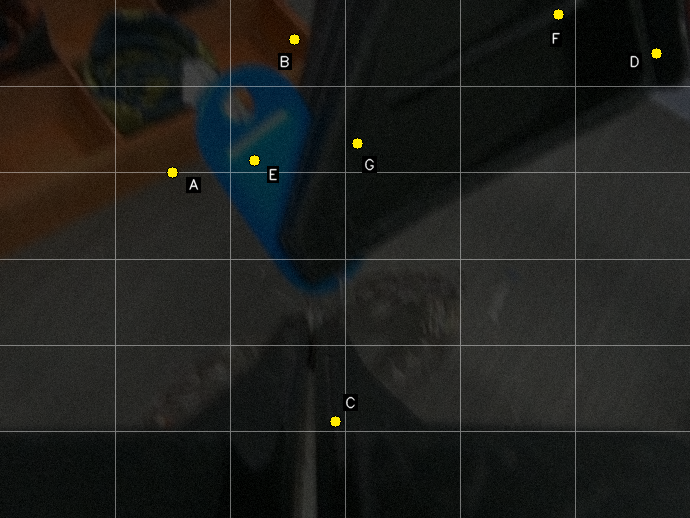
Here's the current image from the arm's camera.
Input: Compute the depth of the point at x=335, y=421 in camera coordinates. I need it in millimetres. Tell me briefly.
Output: It's about 83 millimeters away.
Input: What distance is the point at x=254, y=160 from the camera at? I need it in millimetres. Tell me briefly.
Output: About 109 millimeters.
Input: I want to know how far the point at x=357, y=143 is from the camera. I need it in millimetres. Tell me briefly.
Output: Looks like 110 millimeters.
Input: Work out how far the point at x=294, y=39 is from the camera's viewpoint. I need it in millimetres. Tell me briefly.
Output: About 475 millimeters from the camera.
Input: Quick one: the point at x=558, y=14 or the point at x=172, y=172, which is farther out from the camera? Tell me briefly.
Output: That would be the point at x=172, y=172.
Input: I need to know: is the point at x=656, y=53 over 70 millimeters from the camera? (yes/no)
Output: yes
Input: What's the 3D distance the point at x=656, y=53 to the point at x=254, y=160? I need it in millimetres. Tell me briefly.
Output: roughly 82 millimeters
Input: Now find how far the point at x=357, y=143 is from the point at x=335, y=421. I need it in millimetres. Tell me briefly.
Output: roughly 52 millimeters
